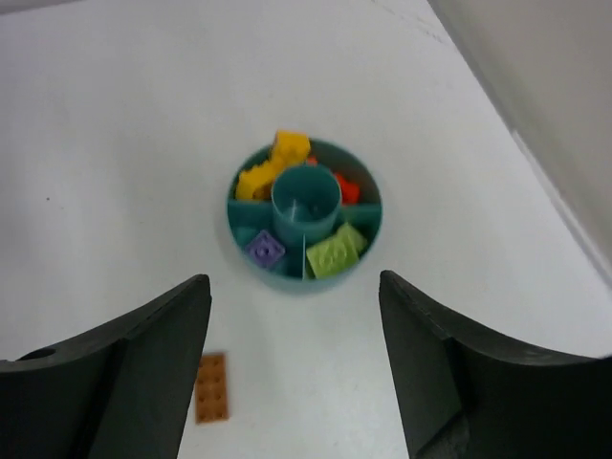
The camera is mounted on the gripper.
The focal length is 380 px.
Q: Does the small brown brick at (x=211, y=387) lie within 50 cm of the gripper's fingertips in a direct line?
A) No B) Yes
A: B
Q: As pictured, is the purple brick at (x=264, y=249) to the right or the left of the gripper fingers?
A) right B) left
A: B
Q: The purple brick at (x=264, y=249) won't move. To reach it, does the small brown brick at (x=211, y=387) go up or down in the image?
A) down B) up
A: B
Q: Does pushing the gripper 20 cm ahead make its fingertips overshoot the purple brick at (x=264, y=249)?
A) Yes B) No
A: A
